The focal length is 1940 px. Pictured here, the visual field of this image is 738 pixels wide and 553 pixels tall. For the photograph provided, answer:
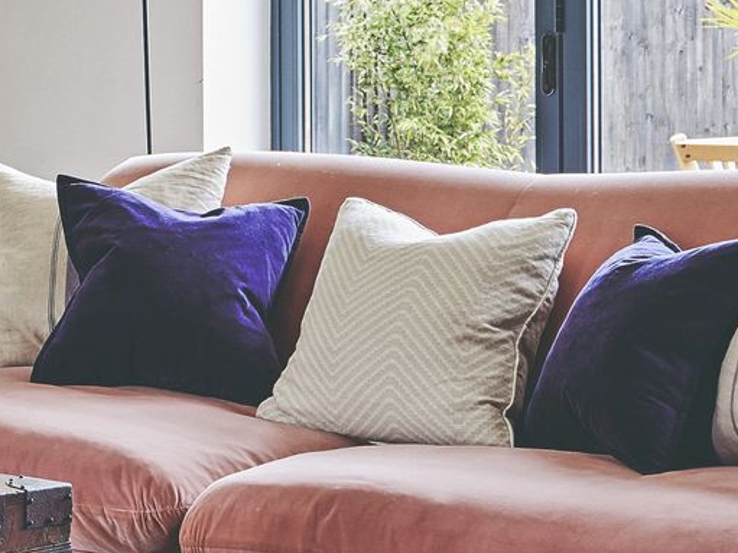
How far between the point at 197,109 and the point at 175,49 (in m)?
0.18

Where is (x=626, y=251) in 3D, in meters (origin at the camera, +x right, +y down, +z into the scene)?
(0.43, -0.04, 3.25)

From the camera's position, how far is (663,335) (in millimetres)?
3014

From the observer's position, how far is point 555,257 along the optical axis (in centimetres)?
337

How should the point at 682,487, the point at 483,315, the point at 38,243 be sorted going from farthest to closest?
the point at 38,243 → the point at 483,315 → the point at 682,487

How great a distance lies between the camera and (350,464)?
301 cm

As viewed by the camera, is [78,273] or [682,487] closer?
[682,487]

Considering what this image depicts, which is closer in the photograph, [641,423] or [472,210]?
[641,423]

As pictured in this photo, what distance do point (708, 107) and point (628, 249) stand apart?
4.30ft

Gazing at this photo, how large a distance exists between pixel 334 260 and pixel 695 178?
66 centimetres

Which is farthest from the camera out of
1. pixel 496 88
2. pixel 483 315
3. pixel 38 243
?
pixel 496 88

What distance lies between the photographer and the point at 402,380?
3.32 metres

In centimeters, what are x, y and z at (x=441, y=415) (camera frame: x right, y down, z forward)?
(12, 23, 327)

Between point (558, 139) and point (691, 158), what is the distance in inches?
14.6

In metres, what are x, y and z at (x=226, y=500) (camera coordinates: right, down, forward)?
(-0.22, 0.34, 2.95)

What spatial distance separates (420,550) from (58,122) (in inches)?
124

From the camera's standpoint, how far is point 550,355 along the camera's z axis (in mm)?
3226

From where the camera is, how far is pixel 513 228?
339cm

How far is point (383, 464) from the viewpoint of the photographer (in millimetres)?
3010

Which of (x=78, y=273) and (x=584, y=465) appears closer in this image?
(x=584, y=465)

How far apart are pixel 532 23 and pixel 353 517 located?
226 centimetres

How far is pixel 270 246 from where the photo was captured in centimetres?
374

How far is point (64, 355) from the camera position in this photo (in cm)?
371
